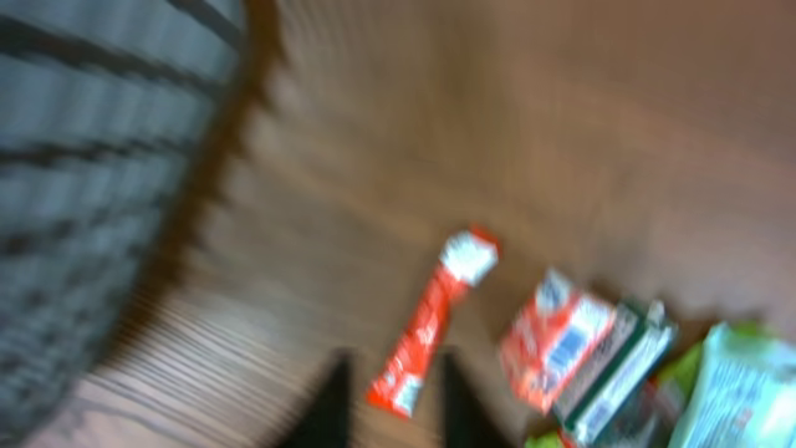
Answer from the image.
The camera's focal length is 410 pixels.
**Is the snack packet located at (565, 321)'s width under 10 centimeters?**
yes

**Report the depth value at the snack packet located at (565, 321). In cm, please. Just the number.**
23.2

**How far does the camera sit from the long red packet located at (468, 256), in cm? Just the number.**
27.0

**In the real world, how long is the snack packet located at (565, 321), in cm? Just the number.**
7.4

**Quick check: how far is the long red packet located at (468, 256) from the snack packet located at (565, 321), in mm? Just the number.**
71

